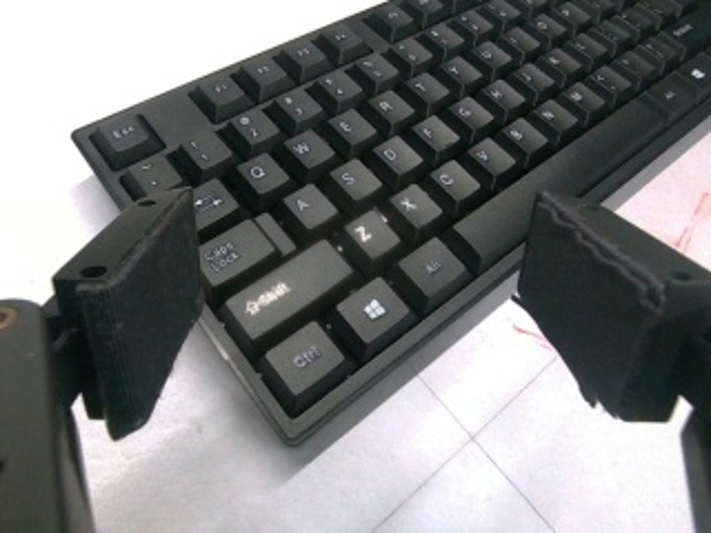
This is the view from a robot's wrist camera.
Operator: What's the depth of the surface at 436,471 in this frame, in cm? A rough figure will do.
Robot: Roughly 13 centimeters.
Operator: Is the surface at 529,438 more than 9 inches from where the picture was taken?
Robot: nope
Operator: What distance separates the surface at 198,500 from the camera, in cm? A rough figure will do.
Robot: Looks like 12 centimeters.
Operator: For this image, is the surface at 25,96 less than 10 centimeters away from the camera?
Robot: nope
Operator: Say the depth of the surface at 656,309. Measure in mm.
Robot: The camera is 77 millimeters from the surface at 656,309.
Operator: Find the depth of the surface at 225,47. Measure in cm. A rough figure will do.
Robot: It's roughly 21 centimeters from the lens.
